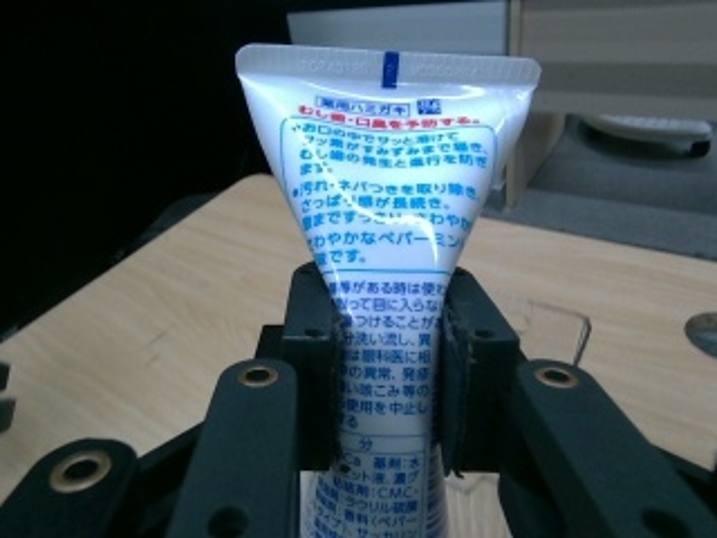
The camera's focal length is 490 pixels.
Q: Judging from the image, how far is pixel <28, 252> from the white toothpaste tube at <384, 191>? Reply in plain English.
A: Straight-line distance, pixel <28, 252> to the white toothpaste tube at <384, 191>: 1.311 meters.
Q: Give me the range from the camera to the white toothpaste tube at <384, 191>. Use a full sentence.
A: In this image, the depth of the white toothpaste tube at <384, 191> is roughly 0.090 meters.
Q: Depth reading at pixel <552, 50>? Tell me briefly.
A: The camera depth at pixel <552, 50> is 1.246 meters.
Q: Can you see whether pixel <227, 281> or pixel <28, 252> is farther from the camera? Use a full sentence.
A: When pixel <227, 281> and pixel <28, 252> are compared by camera distance, the farther is pixel <28, 252>.
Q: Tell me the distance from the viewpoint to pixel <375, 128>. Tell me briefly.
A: Looking through the camera, pixel <375, 128> is about 0.091 meters away.
